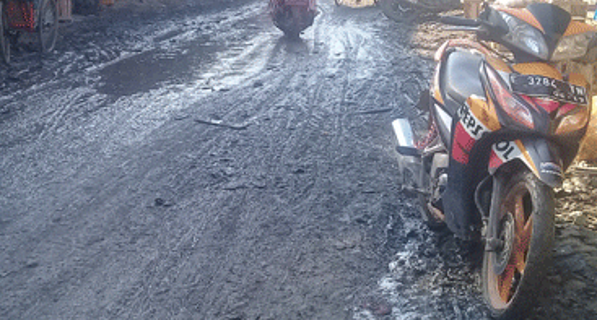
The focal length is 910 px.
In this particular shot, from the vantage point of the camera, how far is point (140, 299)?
4232 mm

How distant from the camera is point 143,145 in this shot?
23.6 ft

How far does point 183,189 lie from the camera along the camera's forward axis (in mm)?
6026

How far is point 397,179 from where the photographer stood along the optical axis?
640 centimetres

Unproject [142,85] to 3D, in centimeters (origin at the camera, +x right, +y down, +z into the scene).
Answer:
(-174, -83, 998)

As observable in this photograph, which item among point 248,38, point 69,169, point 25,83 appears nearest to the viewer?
point 69,169

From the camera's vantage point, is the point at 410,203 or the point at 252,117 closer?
the point at 410,203

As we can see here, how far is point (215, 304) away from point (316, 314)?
18.3 inches

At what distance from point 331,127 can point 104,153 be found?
82.3 inches

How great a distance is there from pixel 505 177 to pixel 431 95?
3.49 feet

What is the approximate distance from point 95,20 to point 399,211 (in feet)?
41.9

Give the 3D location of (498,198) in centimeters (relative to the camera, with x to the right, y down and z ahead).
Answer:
(90, 17, 424)

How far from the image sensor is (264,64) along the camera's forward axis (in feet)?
38.5

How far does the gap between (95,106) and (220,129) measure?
1611 mm

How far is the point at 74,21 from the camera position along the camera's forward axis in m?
16.6

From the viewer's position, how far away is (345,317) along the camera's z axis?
4.15m

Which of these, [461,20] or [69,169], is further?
[69,169]

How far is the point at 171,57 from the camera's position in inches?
485

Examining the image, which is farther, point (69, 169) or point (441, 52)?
point (69, 169)

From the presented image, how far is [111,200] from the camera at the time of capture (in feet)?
18.8

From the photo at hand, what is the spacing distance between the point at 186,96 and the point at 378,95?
1.99 meters

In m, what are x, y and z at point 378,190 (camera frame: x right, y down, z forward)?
(0.52, 0.20, 6.13)

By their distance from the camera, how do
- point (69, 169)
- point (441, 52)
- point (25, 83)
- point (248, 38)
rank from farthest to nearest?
1. point (248, 38)
2. point (25, 83)
3. point (69, 169)
4. point (441, 52)
